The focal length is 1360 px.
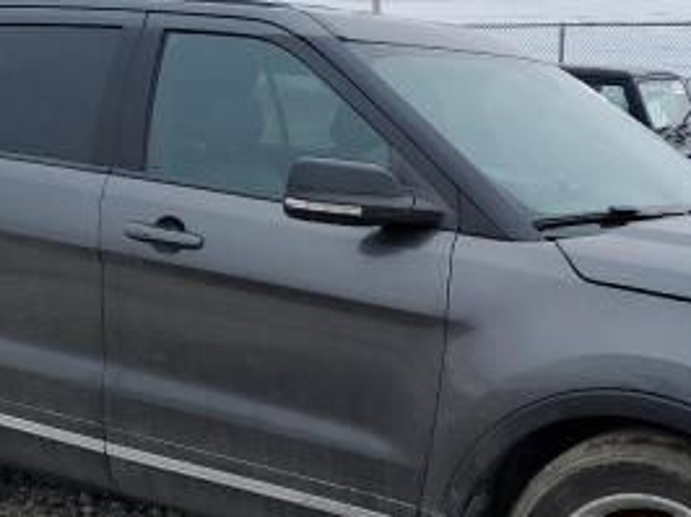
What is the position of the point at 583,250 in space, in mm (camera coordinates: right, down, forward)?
(581, -19, 3314)

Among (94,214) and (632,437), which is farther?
(94,214)

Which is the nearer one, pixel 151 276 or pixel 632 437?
pixel 632 437

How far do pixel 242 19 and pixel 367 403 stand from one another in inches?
48.3

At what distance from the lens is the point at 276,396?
3.67m

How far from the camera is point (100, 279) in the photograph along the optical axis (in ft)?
13.1

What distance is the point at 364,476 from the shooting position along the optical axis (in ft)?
11.5

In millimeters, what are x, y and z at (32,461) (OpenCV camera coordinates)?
(-971, 631, 4269)

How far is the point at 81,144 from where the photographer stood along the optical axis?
13.7 ft

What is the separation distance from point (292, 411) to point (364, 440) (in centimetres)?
24

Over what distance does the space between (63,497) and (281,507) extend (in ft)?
5.45

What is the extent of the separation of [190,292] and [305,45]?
76cm

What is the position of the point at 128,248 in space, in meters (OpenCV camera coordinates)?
(-0.61, -0.03, 3.93)

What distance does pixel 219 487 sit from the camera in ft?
12.5

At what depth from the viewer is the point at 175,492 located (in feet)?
12.9

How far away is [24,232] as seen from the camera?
416cm

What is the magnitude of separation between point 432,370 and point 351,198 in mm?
470

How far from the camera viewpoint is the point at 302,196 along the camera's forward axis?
3.43 metres

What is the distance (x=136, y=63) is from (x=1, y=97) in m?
0.55

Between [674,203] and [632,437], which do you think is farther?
[674,203]

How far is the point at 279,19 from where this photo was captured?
156 inches
